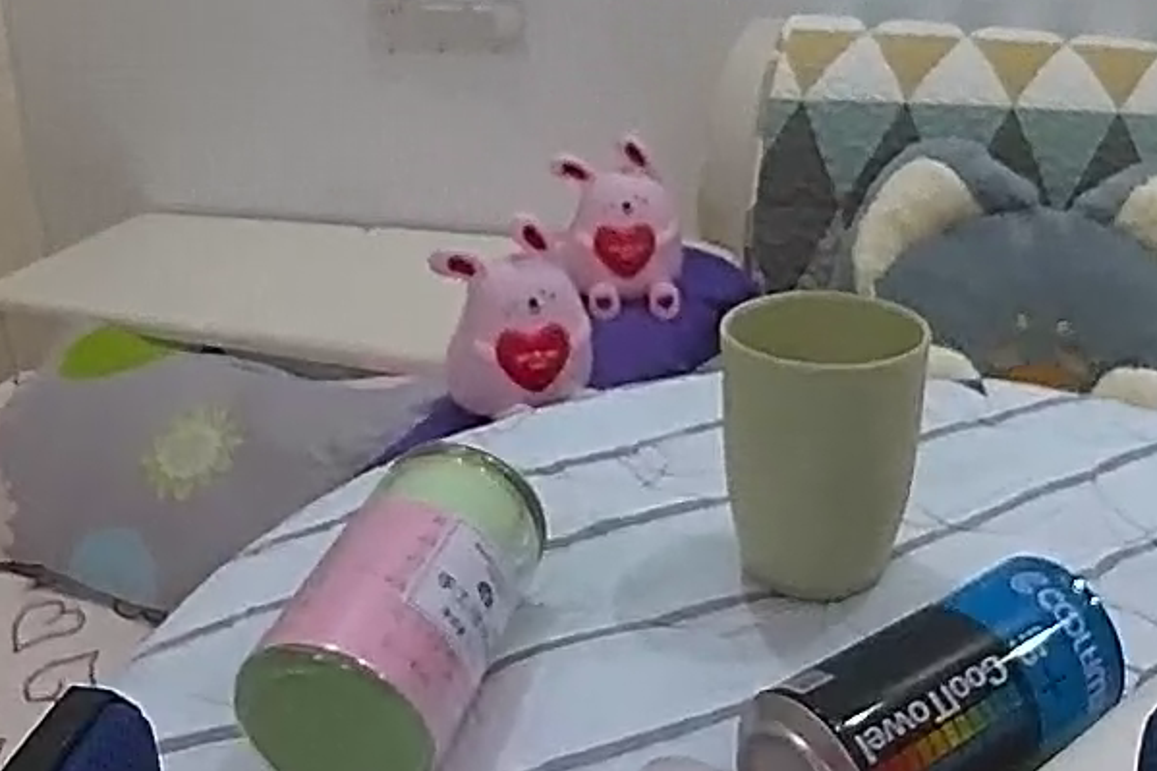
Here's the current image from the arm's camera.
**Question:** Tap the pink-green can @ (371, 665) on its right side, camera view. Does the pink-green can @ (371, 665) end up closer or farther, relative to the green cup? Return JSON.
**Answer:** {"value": "farther"}

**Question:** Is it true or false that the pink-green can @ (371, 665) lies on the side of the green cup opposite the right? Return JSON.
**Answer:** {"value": "true"}

